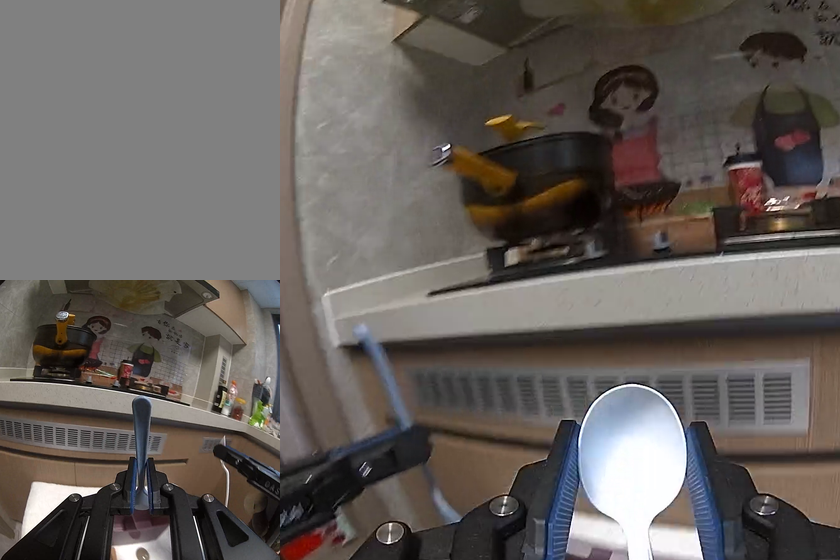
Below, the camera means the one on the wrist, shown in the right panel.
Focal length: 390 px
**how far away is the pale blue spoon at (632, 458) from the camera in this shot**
11.2 cm

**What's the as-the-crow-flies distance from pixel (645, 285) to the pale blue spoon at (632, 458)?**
25.2 cm

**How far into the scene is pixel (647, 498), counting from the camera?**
10.1 cm

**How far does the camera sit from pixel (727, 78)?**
77.6 cm

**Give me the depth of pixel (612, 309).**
37.3 cm

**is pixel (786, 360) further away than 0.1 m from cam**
yes

